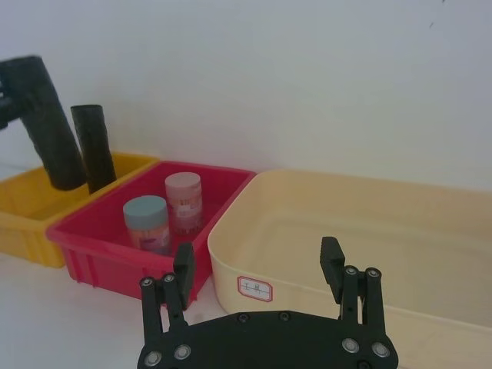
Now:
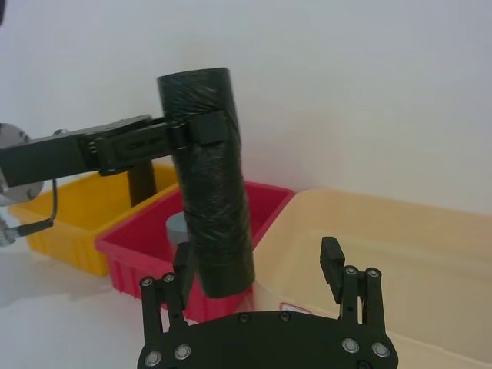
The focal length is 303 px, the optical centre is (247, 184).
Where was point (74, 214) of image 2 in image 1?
[24, 207]
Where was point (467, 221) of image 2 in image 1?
[415, 192]
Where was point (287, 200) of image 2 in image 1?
[247, 181]
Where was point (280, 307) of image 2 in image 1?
[238, 282]
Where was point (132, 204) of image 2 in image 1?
[90, 192]
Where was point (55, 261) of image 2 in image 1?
[4, 256]
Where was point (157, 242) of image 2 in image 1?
[116, 230]
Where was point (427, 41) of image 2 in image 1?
[375, 19]
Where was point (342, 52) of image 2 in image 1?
[295, 31]
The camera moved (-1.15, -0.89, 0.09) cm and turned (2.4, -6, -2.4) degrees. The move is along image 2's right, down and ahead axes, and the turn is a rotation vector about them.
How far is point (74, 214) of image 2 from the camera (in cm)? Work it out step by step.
Same point in image 1: (24, 207)
Lens distortion: small
With the camera's turn undone = (24, 207) rotated by (-2.4, 6, 2.4) degrees = (68, 210)
Disparity in x = 68 - 74 = -6 px, too small to triangulate
Estimated depth: about 50.3 cm
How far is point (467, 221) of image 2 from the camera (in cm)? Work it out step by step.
Same point in image 1: (415, 192)
Lens distortion: small
With the camera's turn undone = (415, 192) rotated by (-2.4, 6, 2.4) degrees = (459, 214)
Disparity in x = 459 - 467 = -8 px, too small to triangulate
Estimated depth: about 39.2 cm
